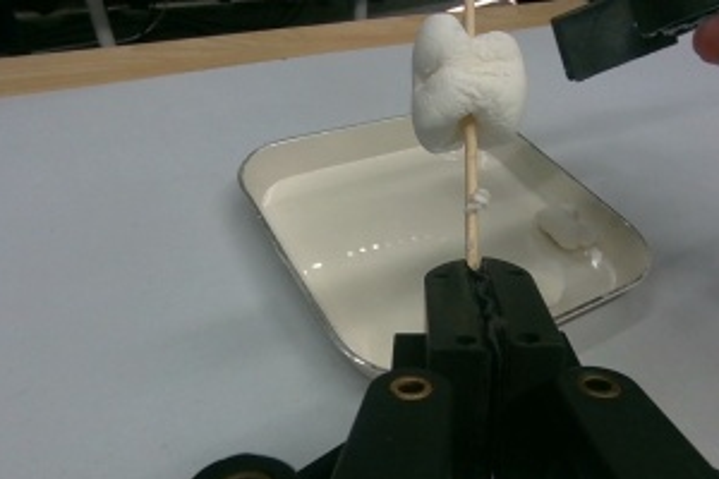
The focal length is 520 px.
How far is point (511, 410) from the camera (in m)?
0.080
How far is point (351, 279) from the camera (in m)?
0.222
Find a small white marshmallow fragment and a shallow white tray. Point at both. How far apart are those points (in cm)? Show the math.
Small white marshmallow fragment: pixel (559, 221), depth ≈ 25.9 cm
Shallow white tray: pixel (355, 195), depth ≈ 26.1 cm
Offset across the image ≈ 10.2 cm
Depth offset = 26.1 - 25.9 = 0.2 cm
Straight-line distance = √(offset across the image² + depth offset²) = √(10.2² + 0.2²) = 10.2 cm
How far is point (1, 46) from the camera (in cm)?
133.4
